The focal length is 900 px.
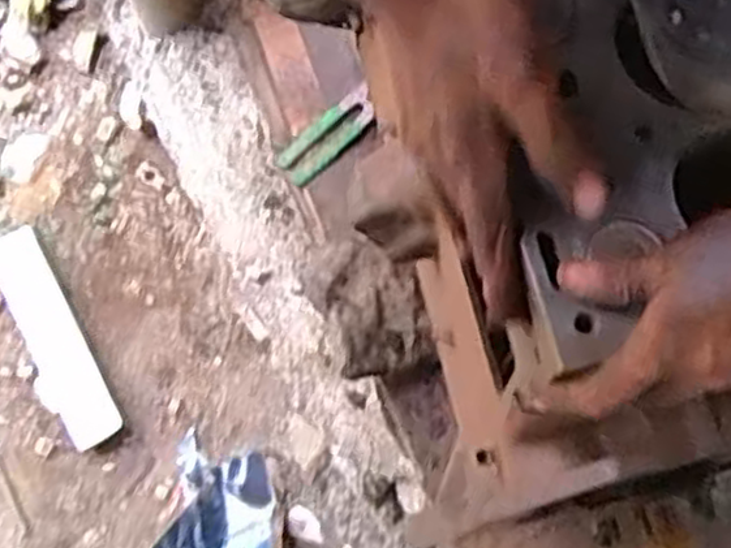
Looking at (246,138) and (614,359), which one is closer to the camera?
(614,359)

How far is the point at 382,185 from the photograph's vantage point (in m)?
0.700

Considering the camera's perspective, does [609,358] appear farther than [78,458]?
No

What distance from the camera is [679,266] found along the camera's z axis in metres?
0.365

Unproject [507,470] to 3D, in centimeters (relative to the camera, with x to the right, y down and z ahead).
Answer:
(10.1, 13.7, 63.8)

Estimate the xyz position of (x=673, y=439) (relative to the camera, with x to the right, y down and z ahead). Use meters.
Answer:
(0.187, 0.100, 0.544)

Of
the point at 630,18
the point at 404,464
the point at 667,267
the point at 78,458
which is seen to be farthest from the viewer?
the point at 78,458

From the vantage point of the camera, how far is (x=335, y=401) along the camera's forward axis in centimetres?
102.9

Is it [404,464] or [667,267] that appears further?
[404,464]

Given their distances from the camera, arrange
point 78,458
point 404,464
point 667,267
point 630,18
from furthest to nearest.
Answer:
1. point 78,458
2. point 404,464
3. point 630,18
4. point 667,267

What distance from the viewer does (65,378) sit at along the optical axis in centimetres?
142.7

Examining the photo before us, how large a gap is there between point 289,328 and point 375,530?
0.420m

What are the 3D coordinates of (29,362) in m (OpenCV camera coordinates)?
(-0.515, 0.133, 1.431)

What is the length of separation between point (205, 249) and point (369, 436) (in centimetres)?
55.1

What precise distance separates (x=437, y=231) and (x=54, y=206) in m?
0.968

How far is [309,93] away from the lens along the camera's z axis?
105.9 cm

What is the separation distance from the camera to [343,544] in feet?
4.336

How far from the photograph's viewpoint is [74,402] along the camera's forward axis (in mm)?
1415

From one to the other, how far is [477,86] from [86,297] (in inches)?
47.24

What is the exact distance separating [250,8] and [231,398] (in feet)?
1.954

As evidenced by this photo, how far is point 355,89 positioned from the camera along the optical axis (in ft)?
3.433

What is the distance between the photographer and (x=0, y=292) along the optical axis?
1.461 m

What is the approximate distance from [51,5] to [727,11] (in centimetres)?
137.1
